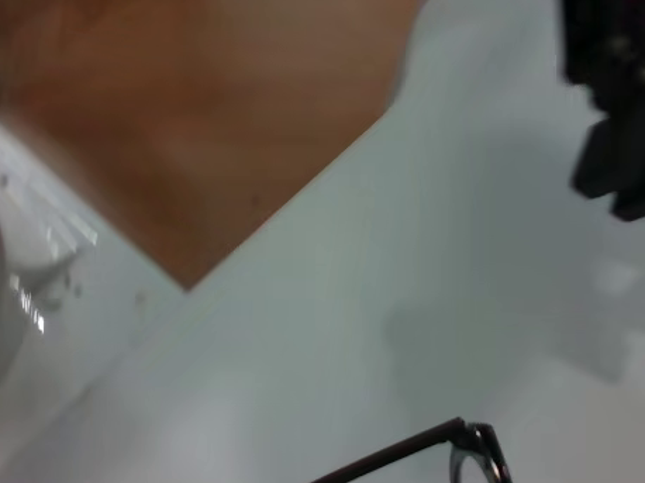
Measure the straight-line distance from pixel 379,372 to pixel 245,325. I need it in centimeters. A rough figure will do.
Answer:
5 centimeters.
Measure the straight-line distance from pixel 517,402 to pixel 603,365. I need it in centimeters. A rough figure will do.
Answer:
4 centimeters.
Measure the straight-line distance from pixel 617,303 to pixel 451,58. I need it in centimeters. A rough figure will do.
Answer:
12 centimeters.
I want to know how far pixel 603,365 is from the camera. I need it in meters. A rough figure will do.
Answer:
0.32 meters.
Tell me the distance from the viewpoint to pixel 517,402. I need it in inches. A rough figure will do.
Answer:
12 inches.
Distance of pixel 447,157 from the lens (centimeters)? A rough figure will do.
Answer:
34 centimeters.
